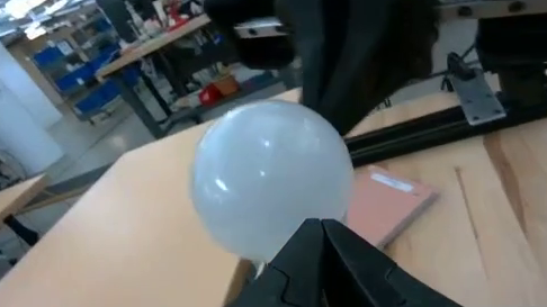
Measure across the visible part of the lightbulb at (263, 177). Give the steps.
Real size ≈ 5.6 cm
Opposite edges: (198, 214), (339, 136)
Size in the image = √((339 - 198)² + (214 - 136)²) = 161 px
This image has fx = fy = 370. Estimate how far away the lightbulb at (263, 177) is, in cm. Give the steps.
Distance = focal length × real size / size in the image = 370 × 5.6 / 161 = 12.9 cm
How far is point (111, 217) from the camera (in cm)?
87.5
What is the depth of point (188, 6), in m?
2.261
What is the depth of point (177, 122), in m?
2.935
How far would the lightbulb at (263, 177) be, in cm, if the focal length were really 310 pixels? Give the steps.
Distance = focal length × real size / size in the image = 310 × 5.6 / 161 = 10.8 cm
